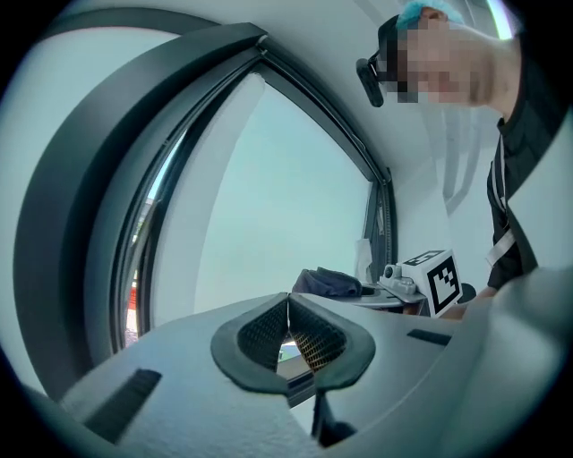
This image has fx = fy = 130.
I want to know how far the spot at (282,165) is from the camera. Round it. Roughly 36 centimeters.
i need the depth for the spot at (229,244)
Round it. Roughly 29 centimeters.
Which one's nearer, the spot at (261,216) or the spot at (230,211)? The spot at (230,211).
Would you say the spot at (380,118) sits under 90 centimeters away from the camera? Yes.
